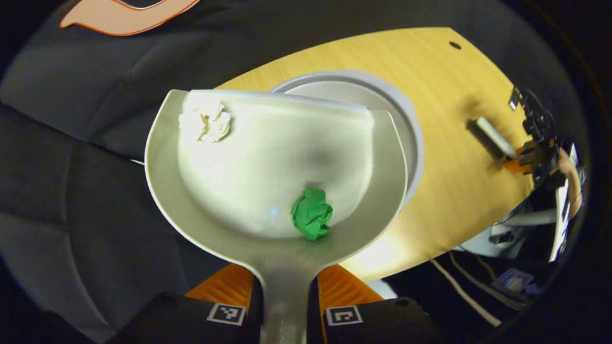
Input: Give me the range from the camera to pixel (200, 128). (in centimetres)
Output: 13.1 cm
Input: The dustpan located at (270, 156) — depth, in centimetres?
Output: 15.2 cm
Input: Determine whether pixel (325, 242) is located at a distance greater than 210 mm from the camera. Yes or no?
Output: no
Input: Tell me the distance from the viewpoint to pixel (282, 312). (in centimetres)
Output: 7.9 cm
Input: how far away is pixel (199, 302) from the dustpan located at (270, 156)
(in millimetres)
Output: 121 mm
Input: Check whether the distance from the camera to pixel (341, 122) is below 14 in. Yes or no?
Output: yes
